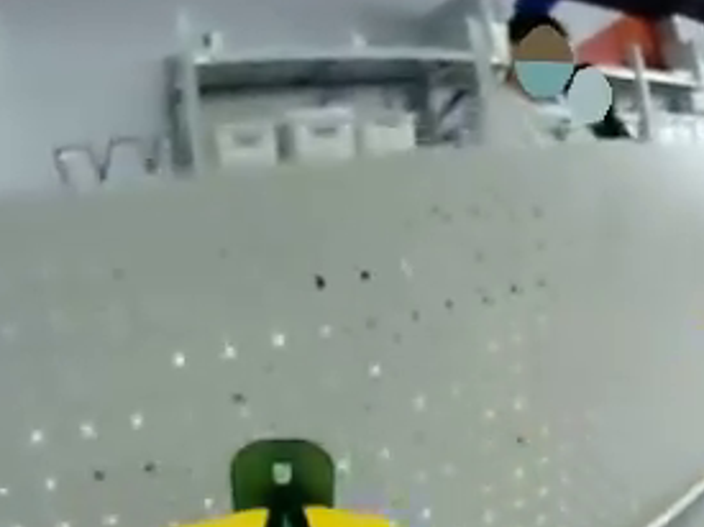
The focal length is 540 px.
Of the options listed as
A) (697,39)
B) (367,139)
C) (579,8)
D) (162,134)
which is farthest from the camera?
(697,39)

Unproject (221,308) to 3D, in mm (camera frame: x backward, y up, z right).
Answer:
(-258, -22, -63)

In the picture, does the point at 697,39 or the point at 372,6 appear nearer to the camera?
the point at 372,6

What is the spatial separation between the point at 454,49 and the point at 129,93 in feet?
5.480

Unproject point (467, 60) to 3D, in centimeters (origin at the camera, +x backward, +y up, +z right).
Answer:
(-255.7, 100.7, 59.8)

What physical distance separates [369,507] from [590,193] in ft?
0.846

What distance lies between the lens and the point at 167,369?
248mm

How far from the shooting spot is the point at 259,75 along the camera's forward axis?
236.1cm

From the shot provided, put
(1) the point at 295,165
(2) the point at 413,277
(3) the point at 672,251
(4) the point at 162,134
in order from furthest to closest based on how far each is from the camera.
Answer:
(4) the point at 162,134 → (3) the point at 672,251 → (2) the point at 413,277 → (1) the point at 295,165

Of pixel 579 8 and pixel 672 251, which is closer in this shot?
pixel 672 251

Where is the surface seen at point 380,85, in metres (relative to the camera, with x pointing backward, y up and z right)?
(-2.924, 0.986, 0.173)

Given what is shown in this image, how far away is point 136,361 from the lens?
241 millimetres

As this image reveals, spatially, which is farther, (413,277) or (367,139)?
(367,139)

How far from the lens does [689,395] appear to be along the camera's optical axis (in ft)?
1.461

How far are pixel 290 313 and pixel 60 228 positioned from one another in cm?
12.1

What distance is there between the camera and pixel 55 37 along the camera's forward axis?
229.1 centimetres

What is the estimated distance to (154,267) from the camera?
24.4 centimetres

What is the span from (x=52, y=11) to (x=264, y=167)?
278.9 centimetres

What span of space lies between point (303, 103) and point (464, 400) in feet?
8.605

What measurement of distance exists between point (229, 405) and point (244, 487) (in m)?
0.149

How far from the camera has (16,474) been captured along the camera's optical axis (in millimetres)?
216

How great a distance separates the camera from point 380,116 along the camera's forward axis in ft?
7.820

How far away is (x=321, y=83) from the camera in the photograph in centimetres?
269.7
